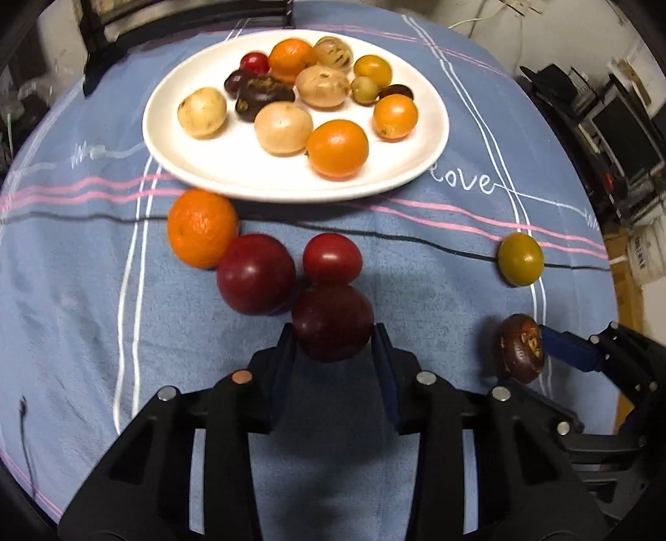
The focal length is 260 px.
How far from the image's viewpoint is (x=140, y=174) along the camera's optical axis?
0.149 meters

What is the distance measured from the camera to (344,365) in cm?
13.4

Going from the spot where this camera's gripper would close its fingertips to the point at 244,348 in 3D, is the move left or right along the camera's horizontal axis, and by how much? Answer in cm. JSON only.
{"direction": "left", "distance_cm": 4.9}

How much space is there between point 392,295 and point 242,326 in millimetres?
90

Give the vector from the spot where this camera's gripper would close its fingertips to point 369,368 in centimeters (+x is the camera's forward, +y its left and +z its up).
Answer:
(0.4, -2.1, -2.4)

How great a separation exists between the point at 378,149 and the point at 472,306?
13.3 cm

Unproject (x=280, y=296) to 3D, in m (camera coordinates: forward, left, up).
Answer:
(0.116, 0.024, -0.015)

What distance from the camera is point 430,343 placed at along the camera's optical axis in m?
0.144

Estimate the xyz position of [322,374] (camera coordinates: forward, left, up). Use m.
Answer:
(0.131, 0.005, -0.061)

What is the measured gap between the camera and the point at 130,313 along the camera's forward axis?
0.123 metres

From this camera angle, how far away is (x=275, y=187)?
15.4cm

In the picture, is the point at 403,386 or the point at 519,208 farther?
the point at 519,208

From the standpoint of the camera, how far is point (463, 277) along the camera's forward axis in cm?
16.0

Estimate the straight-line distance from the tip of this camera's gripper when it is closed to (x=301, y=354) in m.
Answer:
0.023

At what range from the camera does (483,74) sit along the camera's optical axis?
267 mm

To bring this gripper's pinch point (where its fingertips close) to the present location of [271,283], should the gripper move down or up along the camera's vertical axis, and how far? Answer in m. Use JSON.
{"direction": "up", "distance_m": 0.026}

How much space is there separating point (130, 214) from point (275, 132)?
121mm

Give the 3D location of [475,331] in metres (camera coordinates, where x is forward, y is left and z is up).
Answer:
(0.148, -0.096, -0.045)

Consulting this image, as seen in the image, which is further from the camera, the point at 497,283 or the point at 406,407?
the point at 497,283

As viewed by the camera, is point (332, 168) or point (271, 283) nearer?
point (271, 283)

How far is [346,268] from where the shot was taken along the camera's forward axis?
0.131 metres

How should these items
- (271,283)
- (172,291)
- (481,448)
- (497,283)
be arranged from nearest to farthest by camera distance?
1. (481,448)
2. (271,283)
3. (172,291)
4. (497,283)

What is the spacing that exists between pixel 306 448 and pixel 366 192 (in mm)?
145

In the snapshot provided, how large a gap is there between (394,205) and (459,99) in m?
0.194

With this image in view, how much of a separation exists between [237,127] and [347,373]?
0.190 meters

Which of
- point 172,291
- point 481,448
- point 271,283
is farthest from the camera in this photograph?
point 172,291

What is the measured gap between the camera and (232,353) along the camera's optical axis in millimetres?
128
